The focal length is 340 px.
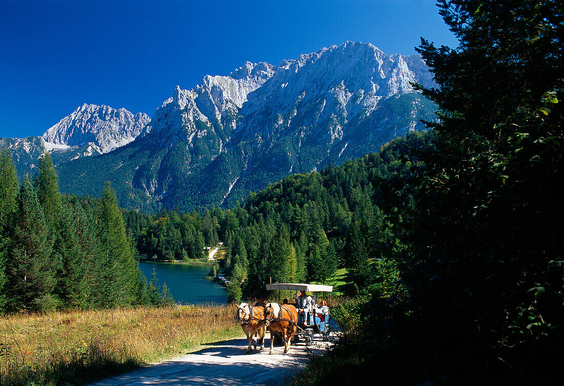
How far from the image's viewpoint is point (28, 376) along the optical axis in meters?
7.38

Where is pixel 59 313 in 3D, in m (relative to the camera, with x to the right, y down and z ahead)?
(-12.87, 6.99, 19.69)

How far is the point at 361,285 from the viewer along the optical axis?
4475 centimetres

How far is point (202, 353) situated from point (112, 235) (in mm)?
36148

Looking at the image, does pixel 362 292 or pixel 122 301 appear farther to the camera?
pixel 122 301

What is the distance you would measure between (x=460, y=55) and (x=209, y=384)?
11.5m

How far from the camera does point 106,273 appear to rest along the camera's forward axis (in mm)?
35969

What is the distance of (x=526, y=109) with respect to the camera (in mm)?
3941

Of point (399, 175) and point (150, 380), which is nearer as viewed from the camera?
point (399, 175)

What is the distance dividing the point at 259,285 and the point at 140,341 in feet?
144

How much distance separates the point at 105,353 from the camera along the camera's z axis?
31.6 feet

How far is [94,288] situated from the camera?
32469 mm

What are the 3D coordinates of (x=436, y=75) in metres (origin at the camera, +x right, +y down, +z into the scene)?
(5.43, -4.16, 12.02)

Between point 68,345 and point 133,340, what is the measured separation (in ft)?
7.34

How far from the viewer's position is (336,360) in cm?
754

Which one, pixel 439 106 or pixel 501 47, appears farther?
pixel 439 106

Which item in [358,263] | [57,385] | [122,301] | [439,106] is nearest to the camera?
[57,385]

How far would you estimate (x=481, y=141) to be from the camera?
449cm

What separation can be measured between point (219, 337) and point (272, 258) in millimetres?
43472

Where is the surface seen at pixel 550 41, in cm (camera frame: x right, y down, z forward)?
(343, -193, 435)

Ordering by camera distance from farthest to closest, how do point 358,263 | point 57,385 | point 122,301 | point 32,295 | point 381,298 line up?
point 358,263, point 122,301, point 32,295, point 57,385, point 381,298

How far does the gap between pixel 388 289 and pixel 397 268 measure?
7894mm

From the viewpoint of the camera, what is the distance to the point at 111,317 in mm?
18125
